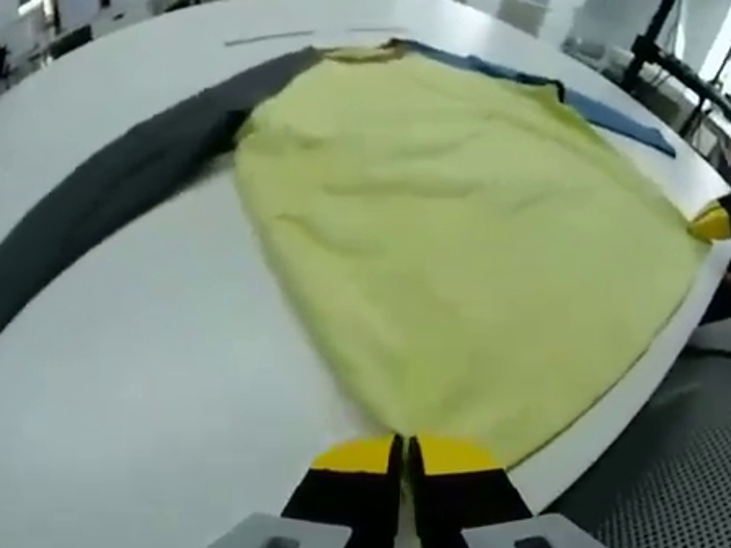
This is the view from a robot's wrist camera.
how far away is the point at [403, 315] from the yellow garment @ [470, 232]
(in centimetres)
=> My estimate is 6.8 centimetres.
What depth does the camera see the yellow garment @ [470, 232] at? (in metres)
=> Roughly 0.186 metres from the viewpoint.
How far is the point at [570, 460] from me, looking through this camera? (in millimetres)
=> 115 millimetres or so.
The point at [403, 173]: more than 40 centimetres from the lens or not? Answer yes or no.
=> No
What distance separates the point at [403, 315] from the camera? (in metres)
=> It's 0.151 metres away.
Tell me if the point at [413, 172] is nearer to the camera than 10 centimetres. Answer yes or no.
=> No
